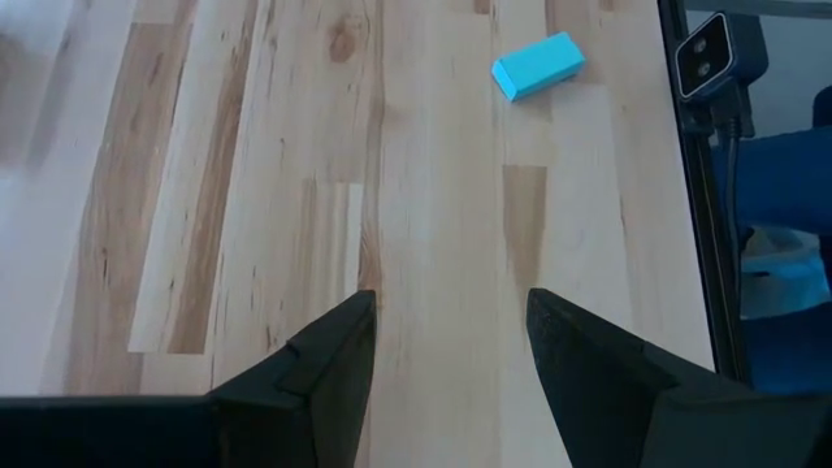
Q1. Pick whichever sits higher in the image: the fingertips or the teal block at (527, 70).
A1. the teal block at (527, 70)

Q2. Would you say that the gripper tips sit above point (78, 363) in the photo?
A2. yes

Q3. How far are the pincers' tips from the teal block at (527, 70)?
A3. 243 millimeters

